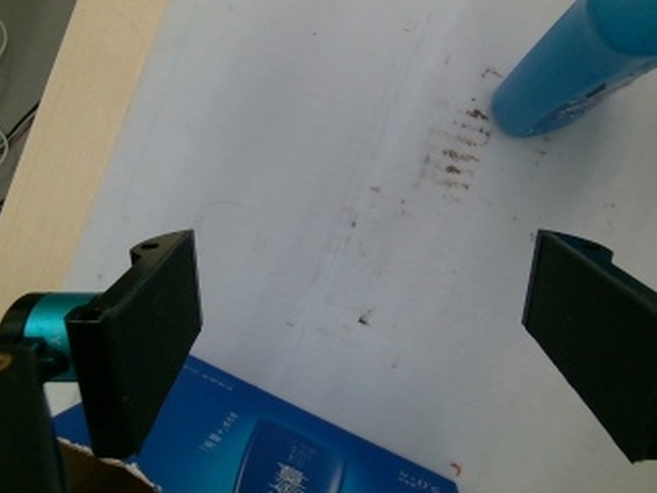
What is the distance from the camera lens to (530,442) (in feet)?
1.123

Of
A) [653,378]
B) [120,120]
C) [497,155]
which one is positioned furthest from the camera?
[120,120]

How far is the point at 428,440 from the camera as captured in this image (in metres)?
0.350

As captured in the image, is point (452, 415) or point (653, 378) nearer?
point (653, 378)

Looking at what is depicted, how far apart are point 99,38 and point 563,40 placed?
36.9cm

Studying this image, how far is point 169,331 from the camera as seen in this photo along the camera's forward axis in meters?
0.091

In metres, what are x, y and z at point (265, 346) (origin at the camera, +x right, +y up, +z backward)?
(-0.051, -0.081, -0.361)

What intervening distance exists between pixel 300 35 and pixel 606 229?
0.911ft

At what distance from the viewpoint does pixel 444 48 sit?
342 mm

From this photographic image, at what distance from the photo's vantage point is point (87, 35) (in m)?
0.390

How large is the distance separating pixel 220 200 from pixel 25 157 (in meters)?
0.196

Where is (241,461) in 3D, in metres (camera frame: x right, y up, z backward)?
(-0.051, -0.126, -0.260)

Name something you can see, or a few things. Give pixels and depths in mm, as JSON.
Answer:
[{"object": "bottle", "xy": [598, 62], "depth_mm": 208}]

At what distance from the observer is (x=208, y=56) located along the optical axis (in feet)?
1.181

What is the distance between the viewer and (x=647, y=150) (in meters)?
0.330

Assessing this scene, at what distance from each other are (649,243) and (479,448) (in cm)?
20.1

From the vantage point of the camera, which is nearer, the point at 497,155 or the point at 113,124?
the point at 497,155

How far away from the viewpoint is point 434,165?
1.130ft
